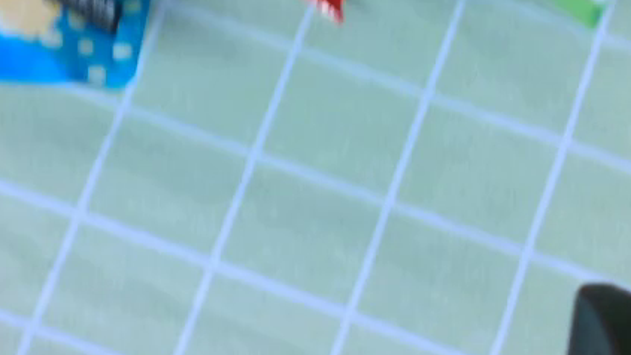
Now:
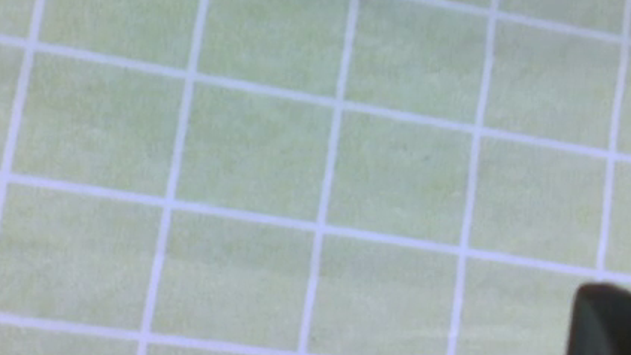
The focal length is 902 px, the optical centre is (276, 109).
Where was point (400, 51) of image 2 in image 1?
out of view
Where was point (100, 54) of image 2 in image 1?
[449, 225]
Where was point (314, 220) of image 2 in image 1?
out of view
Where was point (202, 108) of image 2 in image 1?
[536, 291]
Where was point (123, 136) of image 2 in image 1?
[458, 305]
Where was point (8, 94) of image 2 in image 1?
[364, 249]
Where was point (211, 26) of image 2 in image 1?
[555, 215]
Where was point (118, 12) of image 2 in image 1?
[470, 190]
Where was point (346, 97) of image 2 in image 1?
out of view
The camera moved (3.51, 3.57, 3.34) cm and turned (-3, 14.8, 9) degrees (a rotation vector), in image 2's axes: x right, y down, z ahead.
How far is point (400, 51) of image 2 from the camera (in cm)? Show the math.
Match in image 1: out of view, so can't triangulate
Depth ≈ 28.9 cm
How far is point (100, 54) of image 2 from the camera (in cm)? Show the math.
Match in image 1: (449, 225)
Lens distortion: small
Without the rotation = (449, 225) rotated by (3, -14.8, -9) degrees = (226, 166)
Disparity in x = 226 - 100 = 126 px
Pixels from centre = 226 - 276 = -50 px
Depth = (focal length · move right - pixels from centre · move ahead) / disparity = (902 · 3.51 - (-50) · 3.34) / 126 = (3166.02 - (-167)) / 126 = 3333.02 / 126 = 26.5 cm
